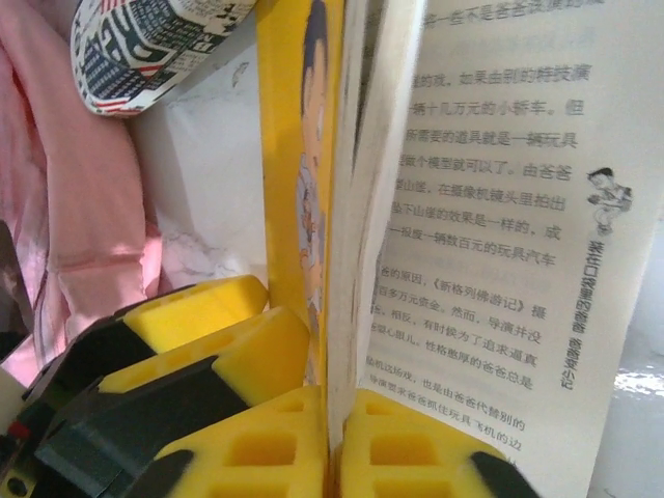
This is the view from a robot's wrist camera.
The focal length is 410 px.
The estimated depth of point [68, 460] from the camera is 0.102 m.
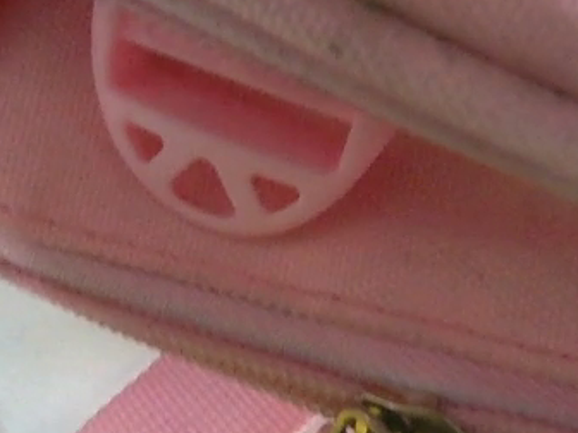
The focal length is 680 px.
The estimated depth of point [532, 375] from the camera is 0.062 m.
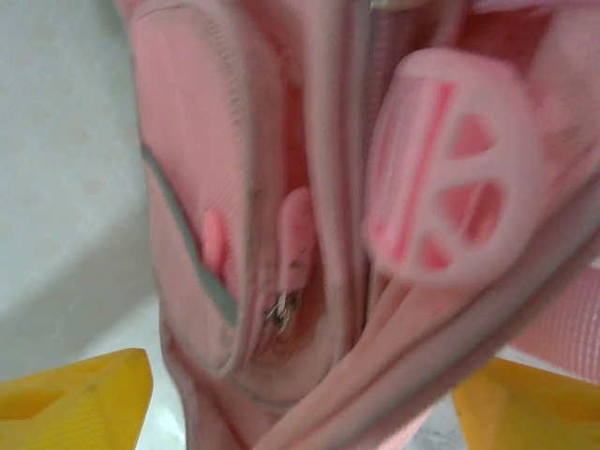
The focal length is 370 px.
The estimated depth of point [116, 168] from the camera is 0.513 m.
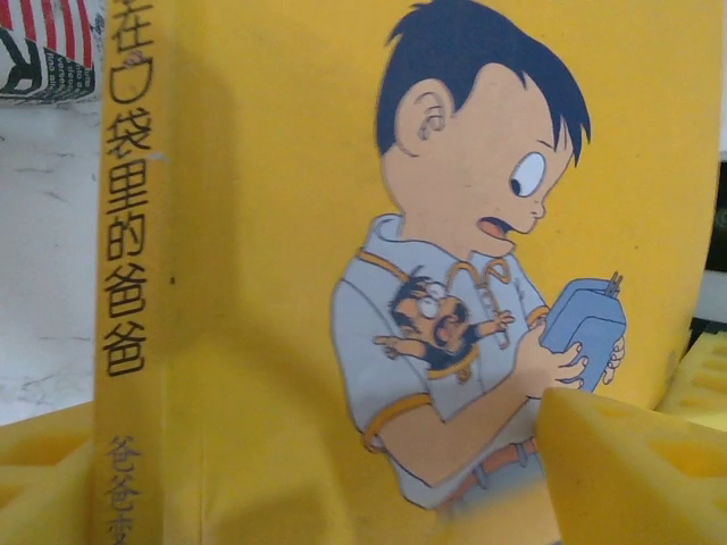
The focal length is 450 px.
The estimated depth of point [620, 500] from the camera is 0.066 m.
